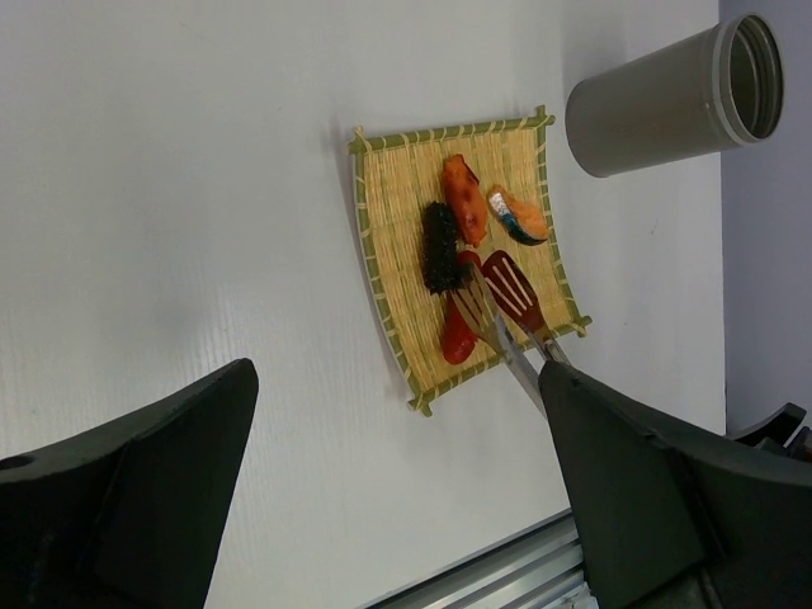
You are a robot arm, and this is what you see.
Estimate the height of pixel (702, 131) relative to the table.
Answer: 0.126 m
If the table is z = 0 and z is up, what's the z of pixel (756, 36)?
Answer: 0.145 m
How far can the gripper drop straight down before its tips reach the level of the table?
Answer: 0.215 m
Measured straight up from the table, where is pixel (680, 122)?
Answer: 0.111 m
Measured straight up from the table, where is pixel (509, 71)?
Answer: 0.000 m
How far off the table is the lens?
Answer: 0.340 m
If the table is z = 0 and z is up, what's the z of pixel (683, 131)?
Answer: 0.111 m
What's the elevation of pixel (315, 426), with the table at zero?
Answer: 0.000 m
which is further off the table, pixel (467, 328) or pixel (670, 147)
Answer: pixel (670, 147)
